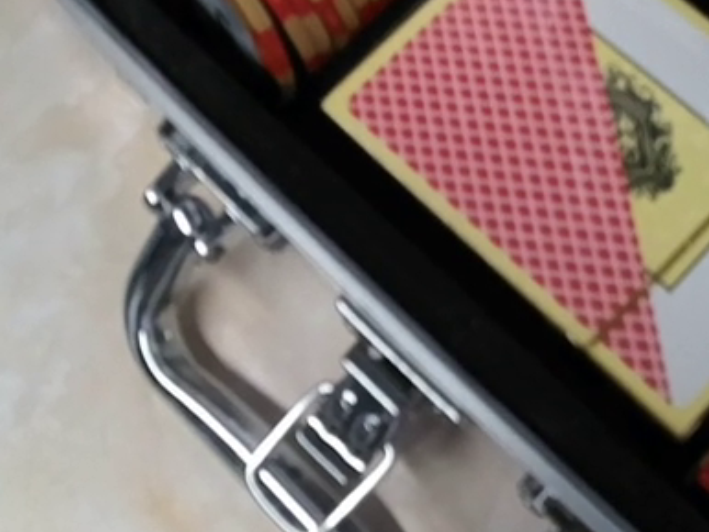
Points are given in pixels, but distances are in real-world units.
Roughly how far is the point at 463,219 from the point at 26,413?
10.3 cm

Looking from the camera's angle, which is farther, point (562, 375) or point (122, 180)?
point (122, 180)

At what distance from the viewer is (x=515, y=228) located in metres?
0.164

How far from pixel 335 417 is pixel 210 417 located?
0.028m

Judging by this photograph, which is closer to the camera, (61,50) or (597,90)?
(597,90)

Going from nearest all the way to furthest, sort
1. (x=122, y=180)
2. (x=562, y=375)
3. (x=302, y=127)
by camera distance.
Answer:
(x=562, y=375) → (x=302, y=127) → (x=122, y=180)

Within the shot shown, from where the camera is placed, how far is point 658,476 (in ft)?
0.450

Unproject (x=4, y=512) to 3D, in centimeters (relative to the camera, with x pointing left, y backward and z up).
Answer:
(7.5, -19.2, -5.3)

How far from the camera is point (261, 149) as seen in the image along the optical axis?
16.6cm

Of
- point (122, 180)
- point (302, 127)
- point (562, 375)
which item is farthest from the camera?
point (122, 180)

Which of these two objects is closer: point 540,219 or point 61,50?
point 540,219

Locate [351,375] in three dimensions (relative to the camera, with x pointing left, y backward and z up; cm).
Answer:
(0.0, -16.0, -1.9)

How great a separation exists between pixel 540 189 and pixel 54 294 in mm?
108

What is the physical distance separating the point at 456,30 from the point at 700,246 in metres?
0.061

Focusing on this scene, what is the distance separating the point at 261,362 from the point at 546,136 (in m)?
0.073

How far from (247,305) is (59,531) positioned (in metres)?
0.062

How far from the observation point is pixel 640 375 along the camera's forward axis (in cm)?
15.4

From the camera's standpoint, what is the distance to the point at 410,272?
0.156 metres

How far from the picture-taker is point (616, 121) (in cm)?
16.5

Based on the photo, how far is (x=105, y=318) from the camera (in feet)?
0.653

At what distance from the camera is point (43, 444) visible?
194mm

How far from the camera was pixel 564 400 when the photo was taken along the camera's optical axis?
144 millimetres

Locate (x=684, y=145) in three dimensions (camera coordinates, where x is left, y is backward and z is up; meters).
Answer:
(-0.059, -0.162, 0.022)
